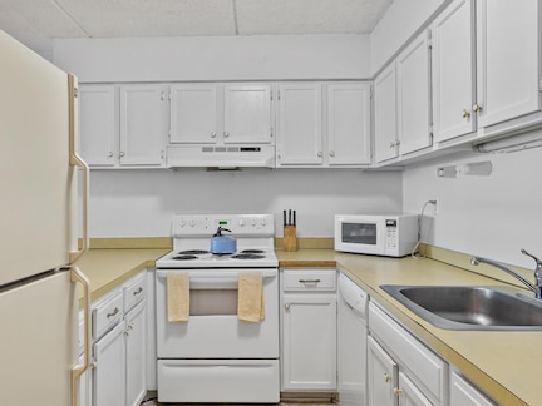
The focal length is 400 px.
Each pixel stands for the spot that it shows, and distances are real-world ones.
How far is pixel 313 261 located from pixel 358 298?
0.58 m

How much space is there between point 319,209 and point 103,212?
173 centimetres

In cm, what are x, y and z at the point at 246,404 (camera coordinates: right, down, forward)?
(-16, 127, 252)

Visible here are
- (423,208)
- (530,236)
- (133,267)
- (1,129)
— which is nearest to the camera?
(1,129)

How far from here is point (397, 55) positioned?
2448 millimetres

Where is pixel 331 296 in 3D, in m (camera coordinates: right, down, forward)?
(0.37, 0.59, 2.57)

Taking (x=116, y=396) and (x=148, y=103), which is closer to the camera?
(x=116, y=396)

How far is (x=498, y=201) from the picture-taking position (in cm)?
196

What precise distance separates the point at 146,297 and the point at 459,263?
72.6 inches

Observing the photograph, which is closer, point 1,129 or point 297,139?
point 1,129

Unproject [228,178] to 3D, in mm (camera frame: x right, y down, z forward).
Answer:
(-342, -196, 3158)

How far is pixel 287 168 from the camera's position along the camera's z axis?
3.08m

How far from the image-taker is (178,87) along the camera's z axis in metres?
2.88

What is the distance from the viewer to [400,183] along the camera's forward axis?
10.6ft

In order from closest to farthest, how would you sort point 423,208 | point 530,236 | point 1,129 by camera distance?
1. point 1,129
2. point 530,236
3. point 423,208

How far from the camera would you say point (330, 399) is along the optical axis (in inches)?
103

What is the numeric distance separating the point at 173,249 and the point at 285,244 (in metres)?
0.86

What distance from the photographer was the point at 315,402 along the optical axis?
8.53 feet

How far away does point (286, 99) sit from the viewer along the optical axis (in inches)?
116

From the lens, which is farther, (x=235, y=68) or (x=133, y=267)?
(x=235, y=68)

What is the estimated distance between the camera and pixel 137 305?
229 centimetres

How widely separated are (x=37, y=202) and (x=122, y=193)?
2347 millimetres

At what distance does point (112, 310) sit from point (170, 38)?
2039 millimetres
